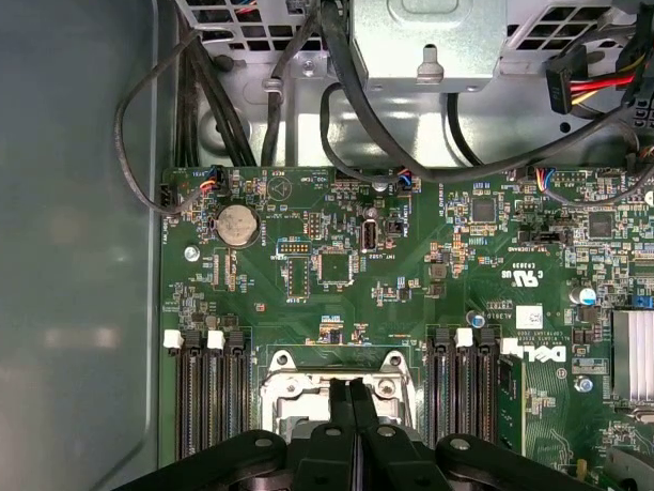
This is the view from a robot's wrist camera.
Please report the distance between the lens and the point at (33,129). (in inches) 5.2 inches
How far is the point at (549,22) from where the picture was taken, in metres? 0.198 metres
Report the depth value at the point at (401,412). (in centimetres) 20.6 centimetres
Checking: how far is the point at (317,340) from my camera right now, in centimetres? 21.3 centimetres
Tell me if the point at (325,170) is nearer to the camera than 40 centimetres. yes
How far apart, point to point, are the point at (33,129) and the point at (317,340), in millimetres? 146 millimetres
